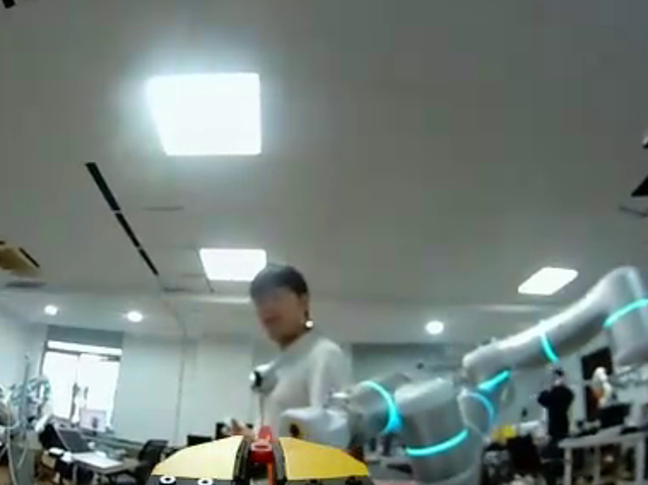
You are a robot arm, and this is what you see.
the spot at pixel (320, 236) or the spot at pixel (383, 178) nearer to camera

The spot at pixel (383, 178) is closest.

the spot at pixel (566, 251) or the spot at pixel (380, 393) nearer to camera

The spot at pixel (380, 393) is closest.

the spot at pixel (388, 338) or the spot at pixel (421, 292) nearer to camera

The spot at pixel (421, 292) is closest.

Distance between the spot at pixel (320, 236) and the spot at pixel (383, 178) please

0.84 meters

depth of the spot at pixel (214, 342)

I'd estimate 4.81 meters.

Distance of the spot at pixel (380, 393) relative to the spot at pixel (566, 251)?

Looks like 3.87 meters.

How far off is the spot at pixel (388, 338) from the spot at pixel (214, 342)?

I'd say 2.52 meters.

